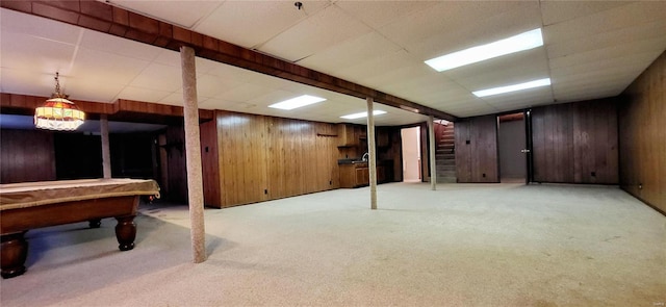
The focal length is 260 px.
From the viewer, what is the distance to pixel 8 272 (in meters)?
2.49

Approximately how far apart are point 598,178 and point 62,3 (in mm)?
10578

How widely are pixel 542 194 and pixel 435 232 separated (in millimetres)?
4395

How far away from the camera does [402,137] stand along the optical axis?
39.2ft

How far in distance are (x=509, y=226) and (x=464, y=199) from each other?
7.64ft

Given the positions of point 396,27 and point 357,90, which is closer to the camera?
point 396,27

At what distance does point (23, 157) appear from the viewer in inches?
303

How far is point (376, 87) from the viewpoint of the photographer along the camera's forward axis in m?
4.98

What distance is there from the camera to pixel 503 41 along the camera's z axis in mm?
3086

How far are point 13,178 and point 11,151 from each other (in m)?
0.79

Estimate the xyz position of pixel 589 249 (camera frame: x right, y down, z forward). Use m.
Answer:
(2.52, 0.94, 2.57)

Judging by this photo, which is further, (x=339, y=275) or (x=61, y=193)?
(x=61, y=193)

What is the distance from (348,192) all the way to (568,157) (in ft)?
21.0

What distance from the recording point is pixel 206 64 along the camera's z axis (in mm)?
3352

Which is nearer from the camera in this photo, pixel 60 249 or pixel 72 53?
pixel 72 53

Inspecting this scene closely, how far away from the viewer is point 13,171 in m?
7.54

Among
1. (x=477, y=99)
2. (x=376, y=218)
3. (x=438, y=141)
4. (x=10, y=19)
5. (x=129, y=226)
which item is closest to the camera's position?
(x=10, y=19)

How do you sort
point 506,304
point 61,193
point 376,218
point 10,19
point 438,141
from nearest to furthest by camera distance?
point 506,304
point 10,19
point 61,193
point 376,218
point 438,141

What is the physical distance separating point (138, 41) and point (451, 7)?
2.85m

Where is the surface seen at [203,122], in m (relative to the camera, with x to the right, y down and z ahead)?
(-3.17, -0.76, 6.40)

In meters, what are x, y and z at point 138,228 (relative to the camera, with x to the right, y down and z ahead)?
(-3.23, 1.25, 4.36)

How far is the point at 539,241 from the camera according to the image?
2824 millimetres

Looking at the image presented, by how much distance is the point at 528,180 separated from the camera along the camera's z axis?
7.98 m
